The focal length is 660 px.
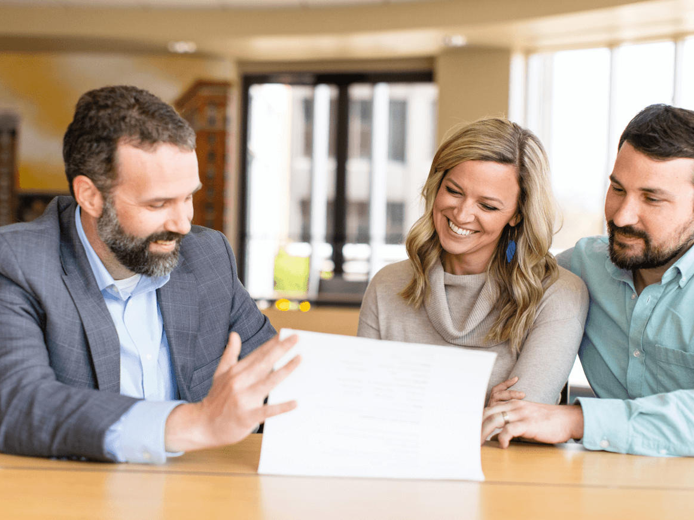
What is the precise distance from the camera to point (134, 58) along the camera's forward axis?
6832mm

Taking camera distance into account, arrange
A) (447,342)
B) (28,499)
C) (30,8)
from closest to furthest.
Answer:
(28,499)
(447,342)
(30,8)

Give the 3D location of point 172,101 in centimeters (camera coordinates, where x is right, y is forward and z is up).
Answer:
(-179, 682, 163)

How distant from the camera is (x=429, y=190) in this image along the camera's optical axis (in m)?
1.83

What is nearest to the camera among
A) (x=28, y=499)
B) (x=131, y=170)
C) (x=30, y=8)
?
(x=28, y=499)

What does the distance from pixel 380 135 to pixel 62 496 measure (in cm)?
625

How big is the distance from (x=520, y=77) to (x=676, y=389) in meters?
5.44

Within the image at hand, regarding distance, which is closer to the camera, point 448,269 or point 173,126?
point 173,126

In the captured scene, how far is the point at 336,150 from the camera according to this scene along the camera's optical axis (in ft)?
22.9

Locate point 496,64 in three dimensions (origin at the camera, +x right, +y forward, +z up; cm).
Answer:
(144, 634, 189)

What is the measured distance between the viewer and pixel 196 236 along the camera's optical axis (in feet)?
5.41

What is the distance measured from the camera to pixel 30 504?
921 millimetres

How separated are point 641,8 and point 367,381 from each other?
526 cm

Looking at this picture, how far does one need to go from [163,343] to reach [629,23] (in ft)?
17.9

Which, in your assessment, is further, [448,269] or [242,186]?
[242,186]

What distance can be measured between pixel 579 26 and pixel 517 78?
86cm

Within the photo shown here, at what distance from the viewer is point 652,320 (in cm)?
156

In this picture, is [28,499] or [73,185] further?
[73,185]

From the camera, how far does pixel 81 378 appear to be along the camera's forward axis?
129 centimetres

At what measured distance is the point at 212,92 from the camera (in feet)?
22.7

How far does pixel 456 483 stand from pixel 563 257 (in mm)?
1041

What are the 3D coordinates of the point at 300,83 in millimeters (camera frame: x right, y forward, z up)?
(-497, 7099, 1890)

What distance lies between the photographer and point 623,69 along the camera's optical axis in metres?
6.17
